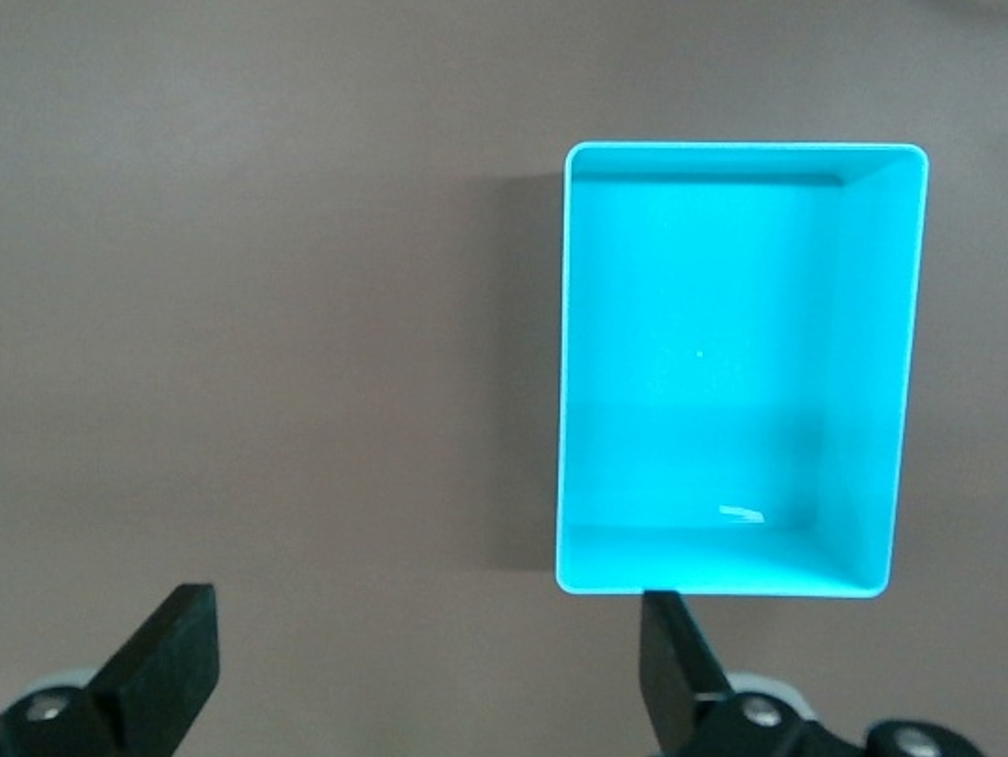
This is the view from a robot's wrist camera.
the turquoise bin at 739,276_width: 25 cm
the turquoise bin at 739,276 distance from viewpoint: 59 cm
